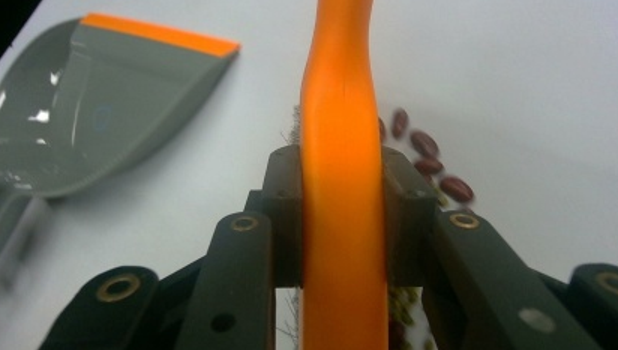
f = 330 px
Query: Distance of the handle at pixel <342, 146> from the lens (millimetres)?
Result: 77 mm
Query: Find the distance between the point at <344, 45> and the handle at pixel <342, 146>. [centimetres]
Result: 2.3 cm
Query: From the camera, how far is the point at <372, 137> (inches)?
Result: 3.1 in
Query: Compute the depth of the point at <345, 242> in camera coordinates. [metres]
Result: 0.082 m
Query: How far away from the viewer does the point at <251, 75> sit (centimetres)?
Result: 21.5 cm
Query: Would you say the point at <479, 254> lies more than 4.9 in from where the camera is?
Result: no
